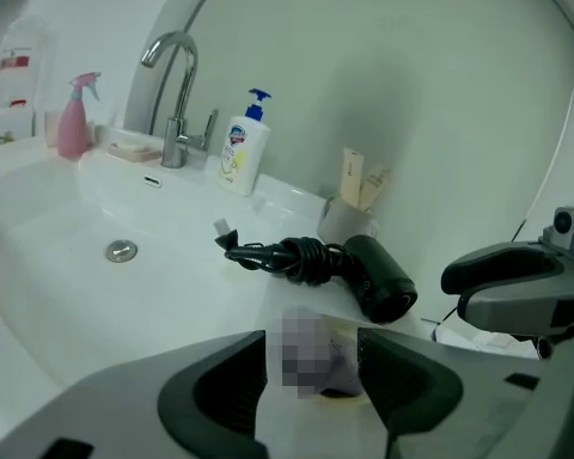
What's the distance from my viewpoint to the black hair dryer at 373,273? About 19.7cm from the camera.
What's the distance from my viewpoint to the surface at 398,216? About 54.9cm from the camera.
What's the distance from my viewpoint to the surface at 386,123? About 44.2cm from the camera.
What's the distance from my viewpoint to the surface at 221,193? About 35.6cm from the camera.
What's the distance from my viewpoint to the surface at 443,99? About 37.2cm from the camera.
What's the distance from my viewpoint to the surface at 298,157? About 51.8cm from the camera.
